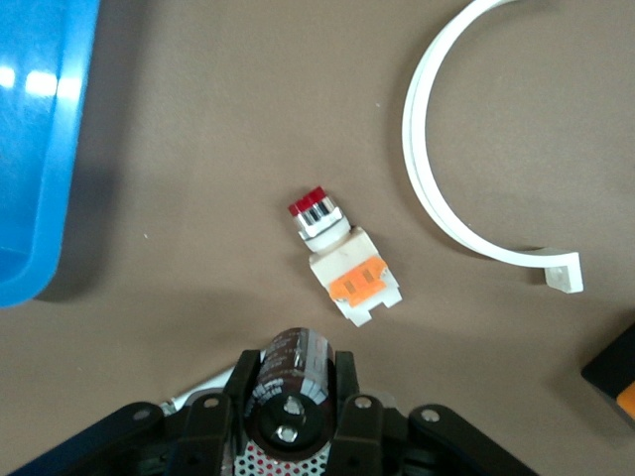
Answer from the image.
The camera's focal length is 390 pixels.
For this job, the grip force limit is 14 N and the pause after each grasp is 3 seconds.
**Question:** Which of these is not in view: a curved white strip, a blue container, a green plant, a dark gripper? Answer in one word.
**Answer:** Plant

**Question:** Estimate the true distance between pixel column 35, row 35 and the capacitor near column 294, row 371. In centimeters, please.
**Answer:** Approximately 23 centimetres.

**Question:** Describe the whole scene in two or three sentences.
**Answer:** A dark gripper at the bottom of the view holds a dark brown cylindrical component above a plain brownish surface. A small white and orange part with a red tip lies near the middle, with a curved white strip to the upper right. Part of a blue container shows at the upper left, and a black and orange object is cut off at the right edge.

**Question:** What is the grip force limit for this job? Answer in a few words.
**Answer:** 14 N

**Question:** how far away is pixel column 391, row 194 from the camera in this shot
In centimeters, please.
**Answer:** Approximately 24 centimetres.

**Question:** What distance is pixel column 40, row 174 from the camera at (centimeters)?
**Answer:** Approximately 22 centimetres.

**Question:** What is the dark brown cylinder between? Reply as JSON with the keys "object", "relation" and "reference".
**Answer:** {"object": "dark brown cylinder", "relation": "between", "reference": "gripper jaws"}

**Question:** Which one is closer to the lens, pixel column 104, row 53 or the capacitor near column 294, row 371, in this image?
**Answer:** The capacitor near column 294, row 371.

